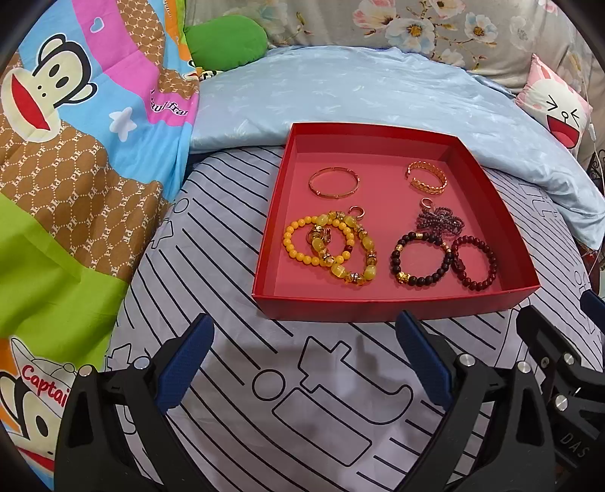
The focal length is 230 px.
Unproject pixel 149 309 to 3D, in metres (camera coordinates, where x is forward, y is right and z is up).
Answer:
(0.190, -0.153, -0.063)

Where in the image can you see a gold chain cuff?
[426,182]

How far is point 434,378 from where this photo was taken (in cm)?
6.6

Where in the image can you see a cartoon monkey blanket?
(76, 151)

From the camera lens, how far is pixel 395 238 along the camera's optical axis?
218mm

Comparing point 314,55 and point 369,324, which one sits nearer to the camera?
point 369,324

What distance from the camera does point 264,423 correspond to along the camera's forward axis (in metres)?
0.134

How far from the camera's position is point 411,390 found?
0.138m

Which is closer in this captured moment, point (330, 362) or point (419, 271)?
point (330, 362)

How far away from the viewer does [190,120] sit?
32.9cm

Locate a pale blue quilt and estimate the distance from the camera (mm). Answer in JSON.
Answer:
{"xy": [359, 87], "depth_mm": 397}

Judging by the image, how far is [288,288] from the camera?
0.196 m

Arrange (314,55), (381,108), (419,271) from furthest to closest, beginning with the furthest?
(314,55)
(381,108)
(419,271)

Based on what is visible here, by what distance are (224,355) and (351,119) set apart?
1.115 ft

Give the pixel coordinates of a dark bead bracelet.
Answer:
[421, 261]

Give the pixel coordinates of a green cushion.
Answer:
(227, 42)

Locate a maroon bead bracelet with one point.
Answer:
(475, 263)

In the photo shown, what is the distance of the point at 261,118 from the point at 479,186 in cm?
31.8

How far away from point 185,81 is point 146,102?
20.9 cm

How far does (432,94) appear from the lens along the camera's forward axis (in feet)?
1.324

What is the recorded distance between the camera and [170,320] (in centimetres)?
18.4

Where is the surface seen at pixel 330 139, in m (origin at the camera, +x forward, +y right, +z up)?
(0.290, 0.037, 0.145)

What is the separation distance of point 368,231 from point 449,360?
17.0 cm
